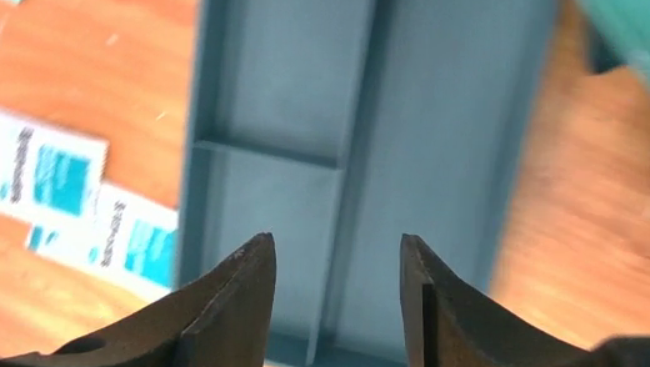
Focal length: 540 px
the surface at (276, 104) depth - 10.9 inches
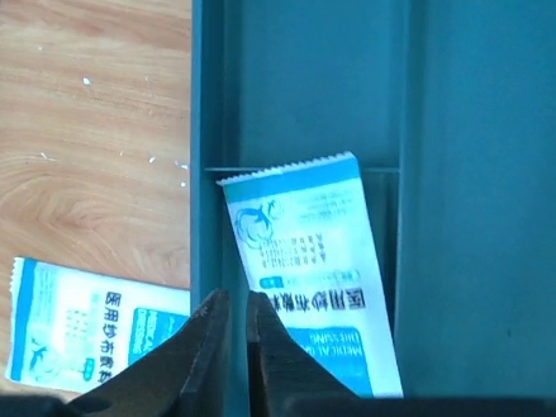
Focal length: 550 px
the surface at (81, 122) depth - 9.7 inches
